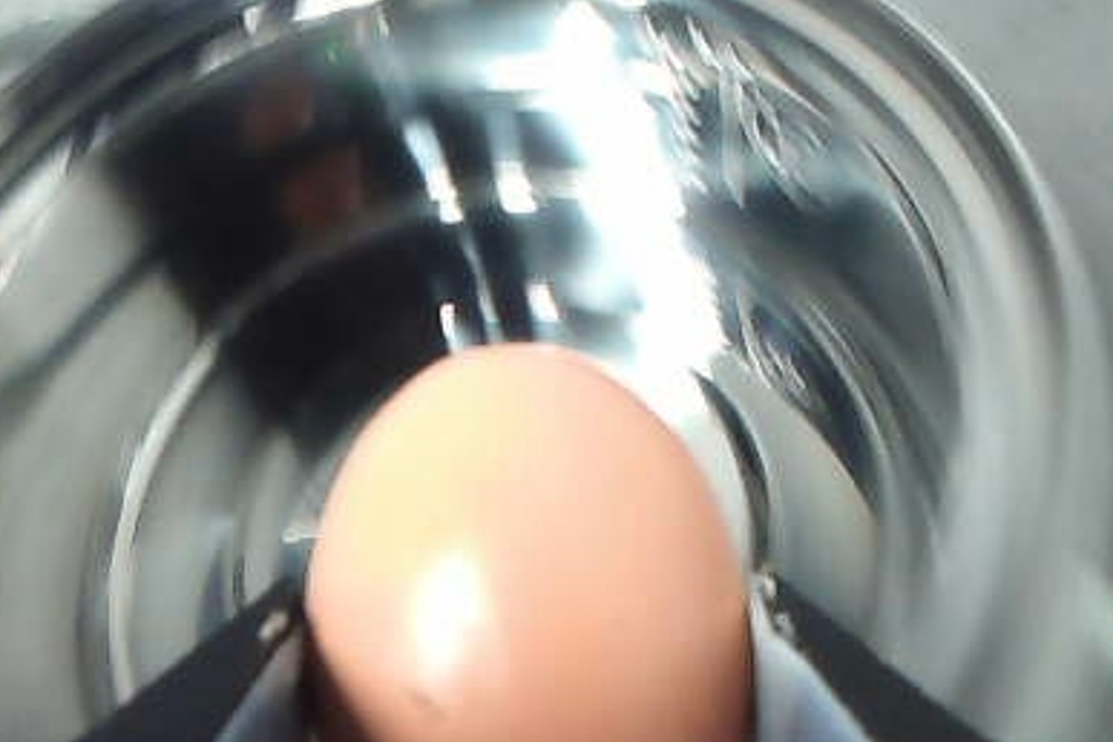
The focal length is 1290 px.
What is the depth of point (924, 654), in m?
0.206
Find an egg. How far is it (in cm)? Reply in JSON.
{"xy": [530, 651], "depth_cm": 10.5}
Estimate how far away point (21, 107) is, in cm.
28.7
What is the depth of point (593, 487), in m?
0.114
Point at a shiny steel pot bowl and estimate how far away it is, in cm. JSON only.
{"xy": [429, 122], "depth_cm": 31.2}
